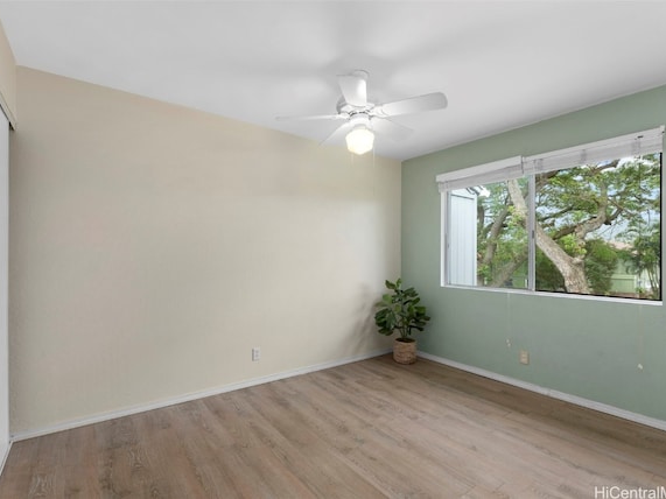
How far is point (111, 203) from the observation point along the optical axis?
2.43 metres

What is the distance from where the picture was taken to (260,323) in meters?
3.21

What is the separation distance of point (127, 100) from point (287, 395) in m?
2.75

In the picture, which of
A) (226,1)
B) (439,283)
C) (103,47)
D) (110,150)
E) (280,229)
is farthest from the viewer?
(439,283)

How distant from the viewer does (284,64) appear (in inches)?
85.4

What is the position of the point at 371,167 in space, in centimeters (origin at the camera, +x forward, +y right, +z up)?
(413, 46, 101)

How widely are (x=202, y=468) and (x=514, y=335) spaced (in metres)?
2.90

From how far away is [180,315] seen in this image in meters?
2.74

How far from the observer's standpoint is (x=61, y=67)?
7.04 ft

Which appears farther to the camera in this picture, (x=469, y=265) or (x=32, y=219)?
(x=469, y=265)

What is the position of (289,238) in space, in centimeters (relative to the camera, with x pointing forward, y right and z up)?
(341, -45, 11)

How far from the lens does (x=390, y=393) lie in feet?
9.98

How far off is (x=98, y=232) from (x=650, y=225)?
4127 mm

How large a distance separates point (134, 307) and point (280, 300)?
130cm

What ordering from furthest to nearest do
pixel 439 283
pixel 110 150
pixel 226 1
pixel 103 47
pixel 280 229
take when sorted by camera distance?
pixel 439 283 → pixel 280 229 → pixel 110 150 → pixel 103 47 → pixel 226 1

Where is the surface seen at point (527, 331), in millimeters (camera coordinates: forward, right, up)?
(3227, 1814, -772)

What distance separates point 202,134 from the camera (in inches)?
112

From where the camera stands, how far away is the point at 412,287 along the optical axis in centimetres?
430

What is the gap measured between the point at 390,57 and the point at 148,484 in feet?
9.36

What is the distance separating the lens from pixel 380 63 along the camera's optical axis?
2.17 meters

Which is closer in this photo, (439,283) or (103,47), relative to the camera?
(103,47)

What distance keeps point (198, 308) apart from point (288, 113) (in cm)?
187

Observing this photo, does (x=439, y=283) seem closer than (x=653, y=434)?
No
